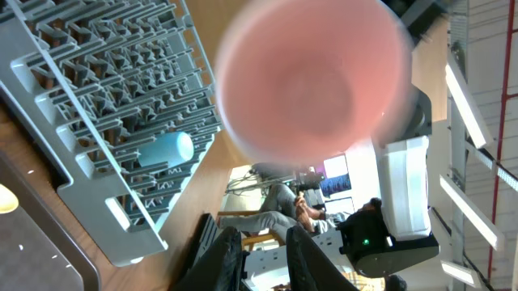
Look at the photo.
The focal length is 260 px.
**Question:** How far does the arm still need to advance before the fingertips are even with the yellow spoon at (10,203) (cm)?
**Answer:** 16.0cm

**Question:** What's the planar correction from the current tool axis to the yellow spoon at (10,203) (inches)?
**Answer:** left 10.9in, down 4.4in

